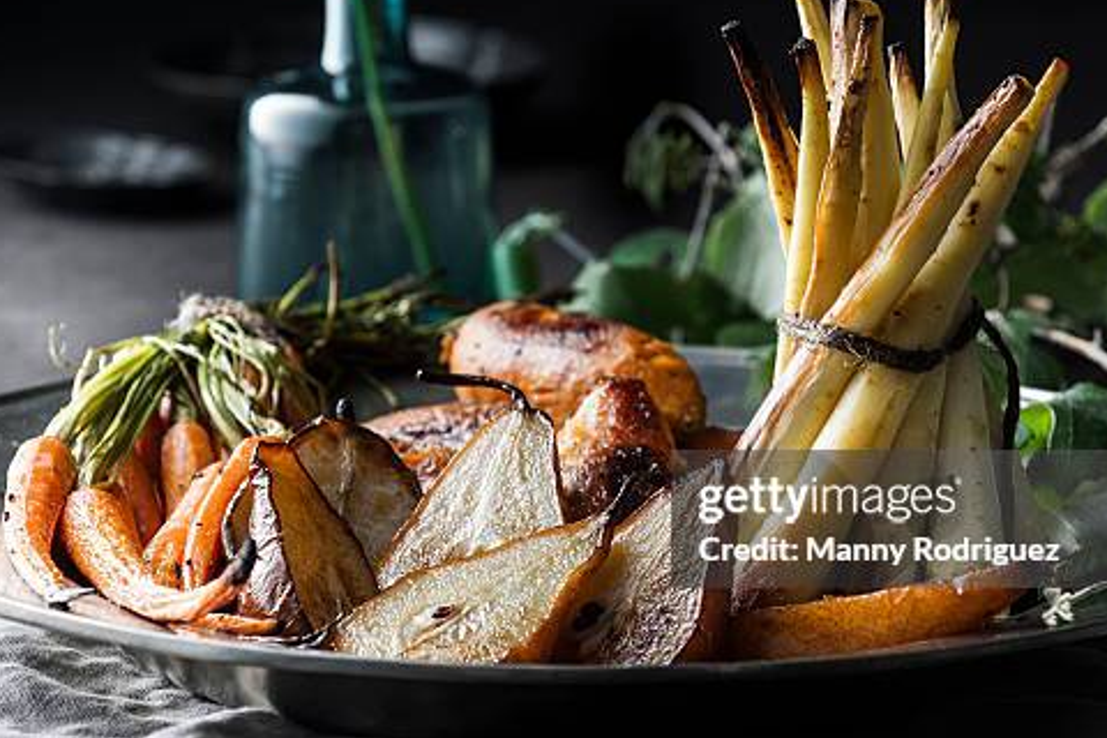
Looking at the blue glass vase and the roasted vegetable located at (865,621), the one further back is the blue glass vase.
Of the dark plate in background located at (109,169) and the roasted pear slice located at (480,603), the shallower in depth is the roasted pear slice.
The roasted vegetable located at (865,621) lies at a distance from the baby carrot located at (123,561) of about 22 centimeters.
